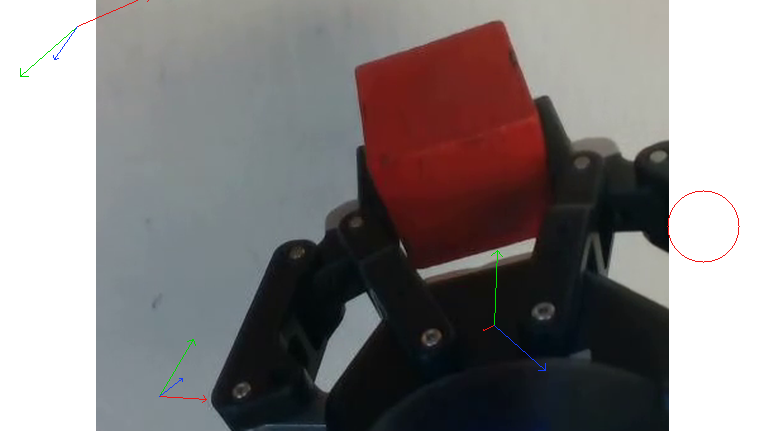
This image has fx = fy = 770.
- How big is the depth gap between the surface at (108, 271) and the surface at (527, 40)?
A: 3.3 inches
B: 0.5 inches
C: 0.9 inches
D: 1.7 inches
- A
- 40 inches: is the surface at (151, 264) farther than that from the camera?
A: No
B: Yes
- A
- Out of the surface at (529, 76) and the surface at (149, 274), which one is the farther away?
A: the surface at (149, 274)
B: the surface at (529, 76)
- A
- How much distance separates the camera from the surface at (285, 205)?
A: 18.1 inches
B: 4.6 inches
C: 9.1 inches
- A
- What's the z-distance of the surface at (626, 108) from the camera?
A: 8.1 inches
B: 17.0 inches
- B
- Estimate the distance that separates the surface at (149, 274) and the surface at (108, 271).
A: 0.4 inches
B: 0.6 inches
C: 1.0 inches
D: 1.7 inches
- C
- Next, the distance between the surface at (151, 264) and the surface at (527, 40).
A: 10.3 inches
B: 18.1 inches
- A
